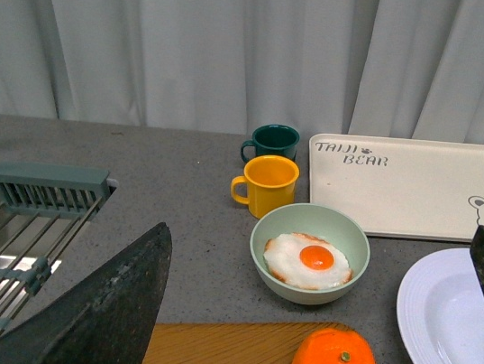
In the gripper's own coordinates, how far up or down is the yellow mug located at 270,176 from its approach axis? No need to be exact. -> 21 centimetres down.
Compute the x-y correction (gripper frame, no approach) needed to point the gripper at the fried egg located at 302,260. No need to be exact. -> 1 centimetre right and 24 centimetres down.
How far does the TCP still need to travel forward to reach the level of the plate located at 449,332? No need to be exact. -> About 16 centimetres.
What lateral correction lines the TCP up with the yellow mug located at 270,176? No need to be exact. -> 3 centimetres left.
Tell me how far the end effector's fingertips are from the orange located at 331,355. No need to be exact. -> About 23 centimetres.
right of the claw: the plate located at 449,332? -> Yes.
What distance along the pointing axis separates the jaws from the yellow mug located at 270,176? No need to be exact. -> About 38 centimetres.
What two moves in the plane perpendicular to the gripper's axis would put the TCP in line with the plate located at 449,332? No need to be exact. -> You'd move 16 centimetres right and 27 centimetres down.
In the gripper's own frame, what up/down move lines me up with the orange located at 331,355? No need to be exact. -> Move 21 centimetres down.
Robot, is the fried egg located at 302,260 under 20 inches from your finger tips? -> Yes.
